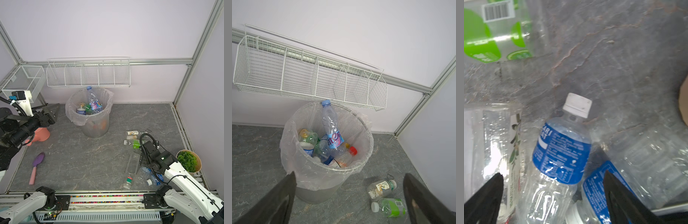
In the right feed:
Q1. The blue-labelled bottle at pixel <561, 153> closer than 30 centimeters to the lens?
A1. yes

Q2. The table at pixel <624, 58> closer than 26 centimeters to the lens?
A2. yes

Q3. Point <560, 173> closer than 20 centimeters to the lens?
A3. yes

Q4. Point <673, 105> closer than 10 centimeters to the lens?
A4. no

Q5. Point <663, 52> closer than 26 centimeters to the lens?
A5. yes

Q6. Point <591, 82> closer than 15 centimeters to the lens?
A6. no

